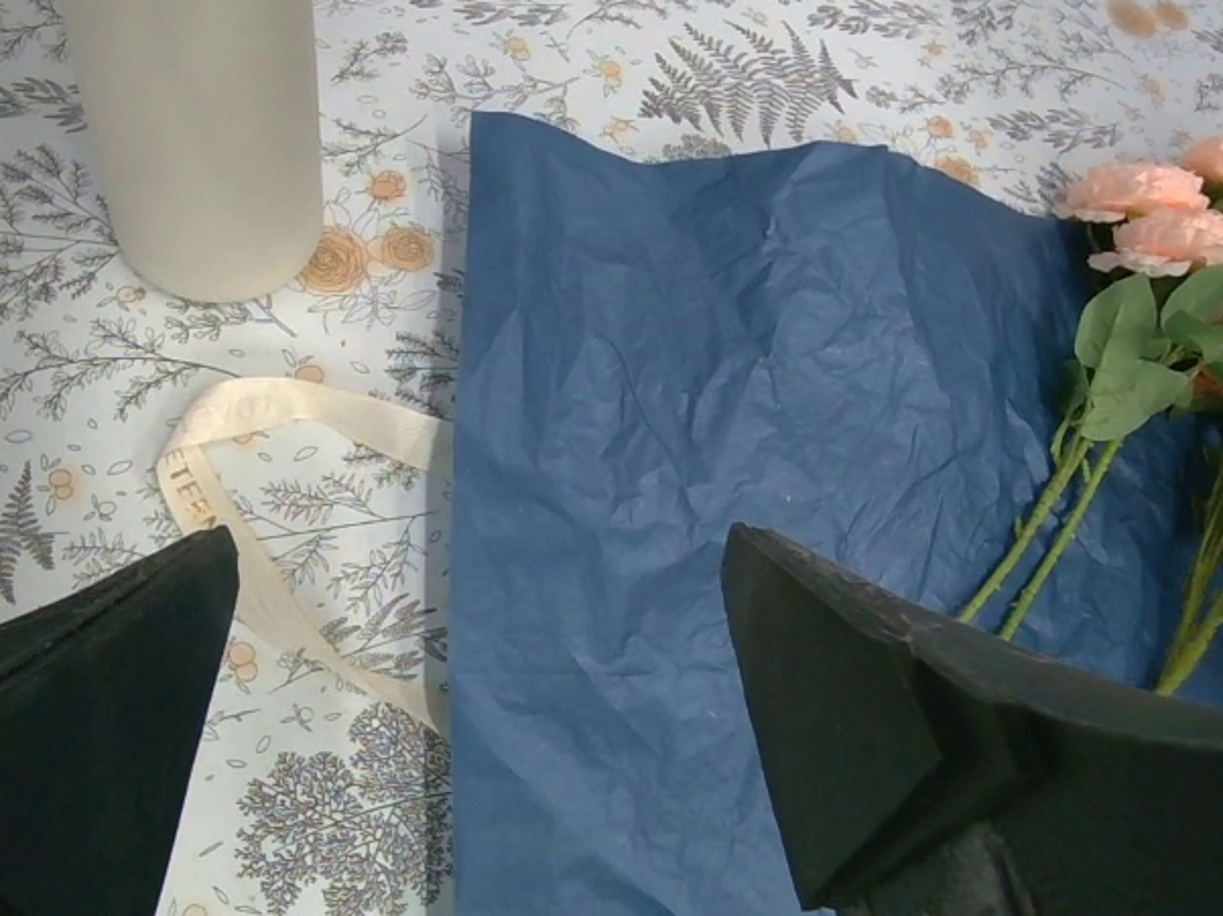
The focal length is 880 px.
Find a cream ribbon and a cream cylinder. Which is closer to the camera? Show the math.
Cream ribbon: pixel (242, 407), depth ≈ 37.6 cm
Cream cylinder: pixel (189, 11), depth ≈ 26.5 cm
Depths: 26.5 < 37.6
Closer to the camera: cream cylinder
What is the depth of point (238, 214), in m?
0.356
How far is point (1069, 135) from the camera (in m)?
0.583
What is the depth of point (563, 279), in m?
0.429
